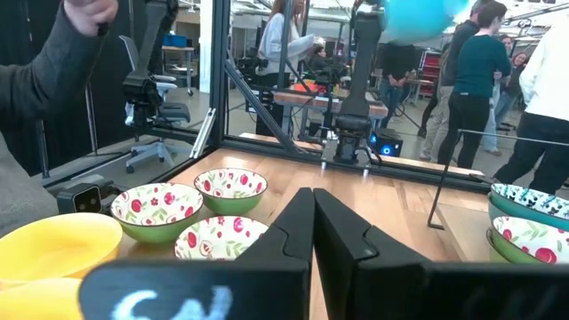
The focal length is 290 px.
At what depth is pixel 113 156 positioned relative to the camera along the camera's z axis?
2622 millimetres

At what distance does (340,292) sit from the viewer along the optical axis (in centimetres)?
7.5

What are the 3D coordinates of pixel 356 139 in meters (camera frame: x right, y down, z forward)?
(0.188, -0.051, 0.739)

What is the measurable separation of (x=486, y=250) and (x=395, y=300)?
448 millimetres

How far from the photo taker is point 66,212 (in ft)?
1.264

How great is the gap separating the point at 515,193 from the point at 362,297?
0.507m

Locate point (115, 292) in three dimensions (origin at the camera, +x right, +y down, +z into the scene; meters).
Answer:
(-0.020, 0.016, 0.035)

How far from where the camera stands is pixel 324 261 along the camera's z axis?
3.43 inches

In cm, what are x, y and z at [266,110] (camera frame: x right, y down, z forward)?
(-4.3, -13.2, 79.0)

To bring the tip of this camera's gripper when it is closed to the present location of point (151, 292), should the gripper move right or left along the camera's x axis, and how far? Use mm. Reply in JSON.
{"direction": "left", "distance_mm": 26}

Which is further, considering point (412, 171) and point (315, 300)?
point (412, 171)

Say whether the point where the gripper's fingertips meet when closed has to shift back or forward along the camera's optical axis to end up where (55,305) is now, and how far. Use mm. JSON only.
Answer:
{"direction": "forward", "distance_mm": 149}

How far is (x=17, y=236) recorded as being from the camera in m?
0.310

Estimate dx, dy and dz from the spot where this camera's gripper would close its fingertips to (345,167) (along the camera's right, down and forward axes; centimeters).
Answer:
(15.3, 0.3, 64.4)

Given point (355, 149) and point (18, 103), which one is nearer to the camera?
point (18, 103)

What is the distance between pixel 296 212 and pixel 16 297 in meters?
0.300

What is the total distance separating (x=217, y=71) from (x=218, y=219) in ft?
1.667

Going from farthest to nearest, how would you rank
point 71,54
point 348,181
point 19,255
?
point 348,181 > point 71,54 > point 19,255

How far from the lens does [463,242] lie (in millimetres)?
410

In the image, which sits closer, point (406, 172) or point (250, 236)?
point (250, 236)

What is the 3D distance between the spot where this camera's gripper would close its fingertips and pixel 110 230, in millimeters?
326

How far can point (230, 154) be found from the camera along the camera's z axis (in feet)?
2.562

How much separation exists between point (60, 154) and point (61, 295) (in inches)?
103.18

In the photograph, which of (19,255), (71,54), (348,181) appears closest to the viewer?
(19,255)

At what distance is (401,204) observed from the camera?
1.939ft

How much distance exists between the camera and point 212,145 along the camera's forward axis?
80.8cm

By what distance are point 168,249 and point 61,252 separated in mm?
119
